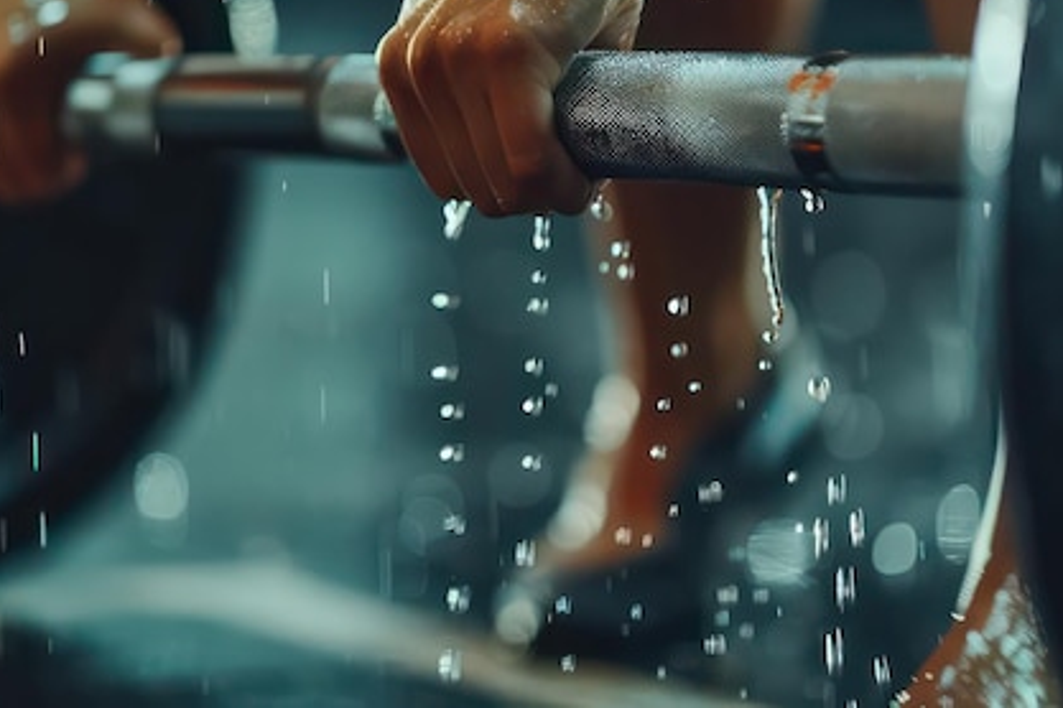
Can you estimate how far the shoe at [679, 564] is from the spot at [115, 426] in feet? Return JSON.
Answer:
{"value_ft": 1.3}
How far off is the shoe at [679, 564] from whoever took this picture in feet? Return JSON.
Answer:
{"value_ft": 5.5}
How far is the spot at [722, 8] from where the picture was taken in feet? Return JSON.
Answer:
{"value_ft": 5.4}
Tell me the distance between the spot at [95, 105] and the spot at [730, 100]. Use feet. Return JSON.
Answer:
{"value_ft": 1.7}
